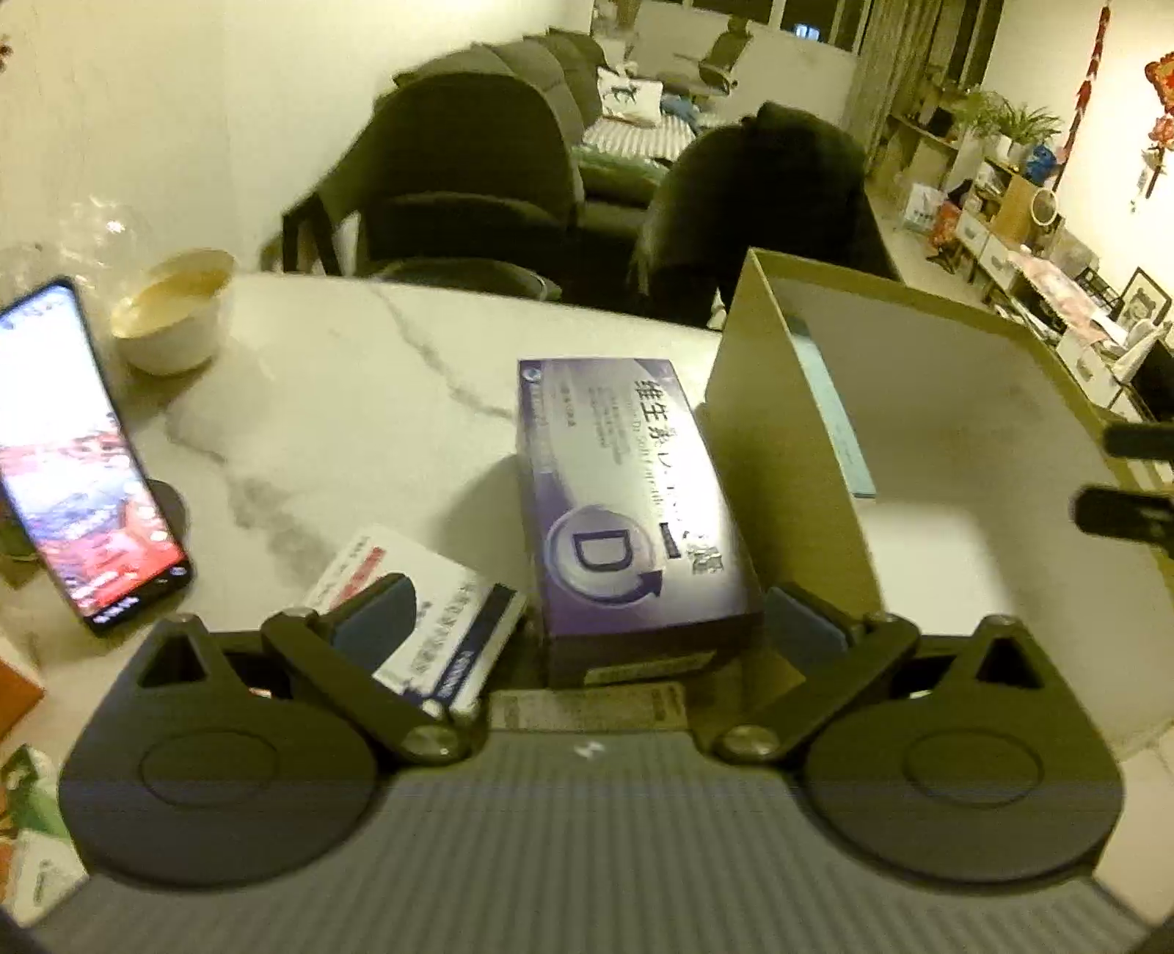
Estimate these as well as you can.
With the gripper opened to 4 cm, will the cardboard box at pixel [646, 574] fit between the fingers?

No.

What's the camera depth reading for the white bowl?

28.7 cm.

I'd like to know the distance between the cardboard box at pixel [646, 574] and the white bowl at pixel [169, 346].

34.4 cm.

